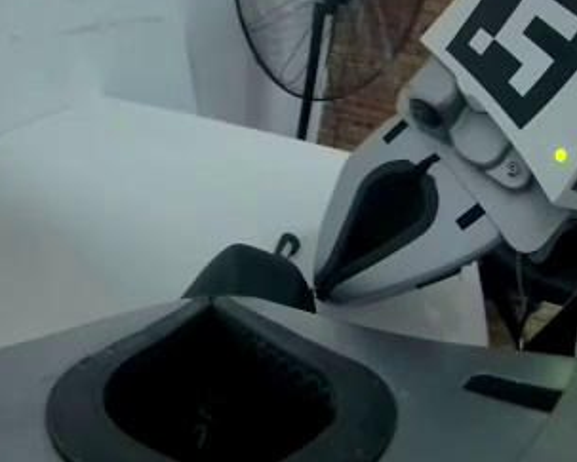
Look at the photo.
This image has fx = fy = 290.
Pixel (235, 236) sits 0.239 m from the camera.
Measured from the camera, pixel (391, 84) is 1.450 m away.
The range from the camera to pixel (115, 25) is 0.381 m.
